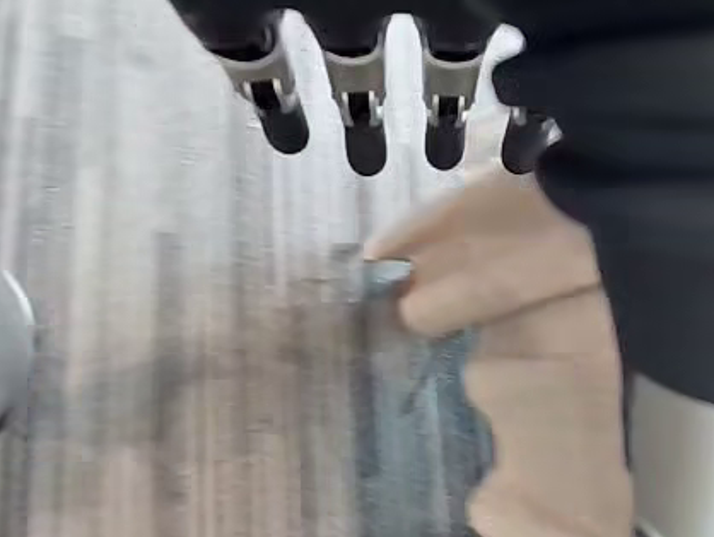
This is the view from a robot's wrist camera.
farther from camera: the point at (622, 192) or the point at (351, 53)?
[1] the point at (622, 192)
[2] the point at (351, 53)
[2]
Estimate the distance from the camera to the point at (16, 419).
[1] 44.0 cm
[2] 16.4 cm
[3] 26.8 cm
[1]
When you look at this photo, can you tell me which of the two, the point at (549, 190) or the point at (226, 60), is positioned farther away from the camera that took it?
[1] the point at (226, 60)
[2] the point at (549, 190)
[1]
